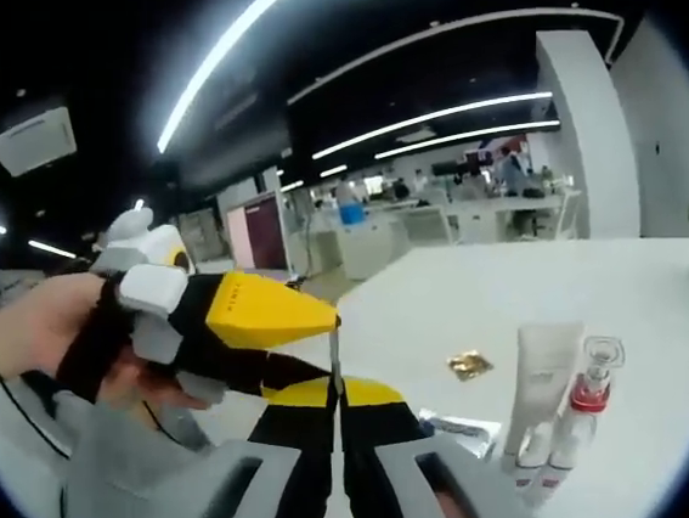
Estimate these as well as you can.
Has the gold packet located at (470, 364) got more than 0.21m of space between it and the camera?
yes
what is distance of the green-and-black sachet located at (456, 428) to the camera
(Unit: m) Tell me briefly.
Looks like 0.255m.
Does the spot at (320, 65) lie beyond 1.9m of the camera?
yes
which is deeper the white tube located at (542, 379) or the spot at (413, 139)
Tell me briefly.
The spot at (413, 139).
